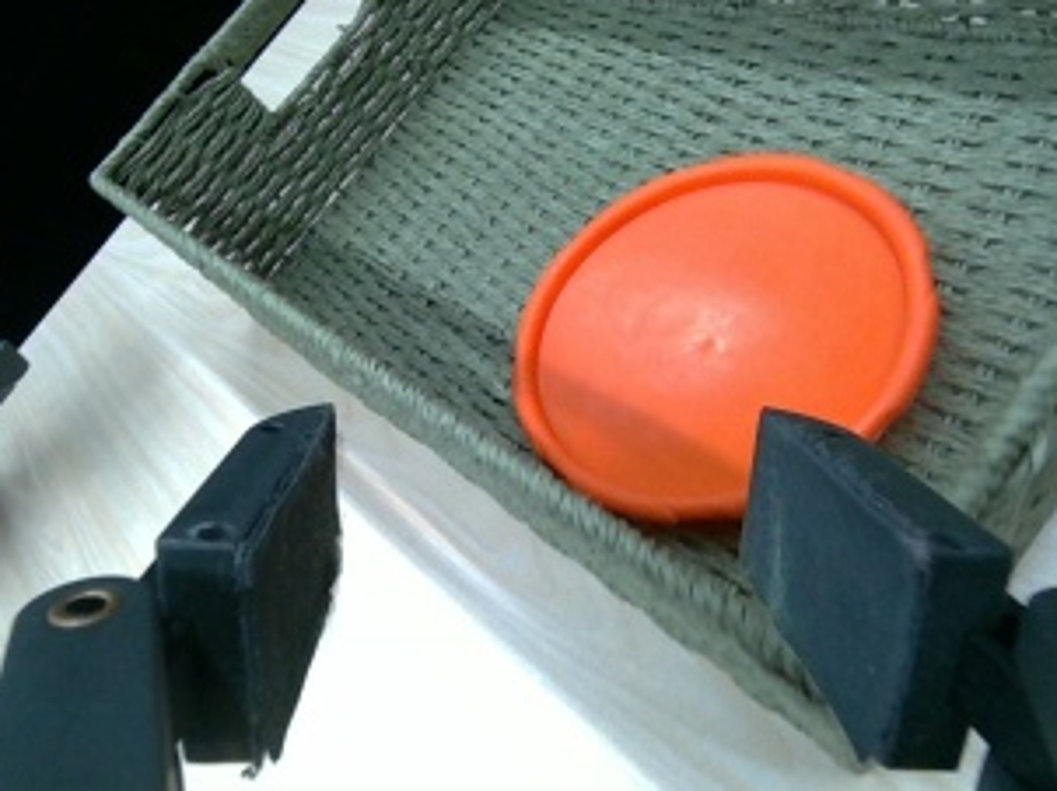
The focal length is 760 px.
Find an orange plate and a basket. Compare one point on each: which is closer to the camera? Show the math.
Orange plate: at (733, 299), depth ≈ 27.6 cm
Basket: at (372, 204), depth ≈ 43.7 cm
Comparison: 27.6 < 43.7
Closer to the camera: orange plate
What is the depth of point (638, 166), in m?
0.351
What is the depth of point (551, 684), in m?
0.267
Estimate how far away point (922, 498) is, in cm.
7.4
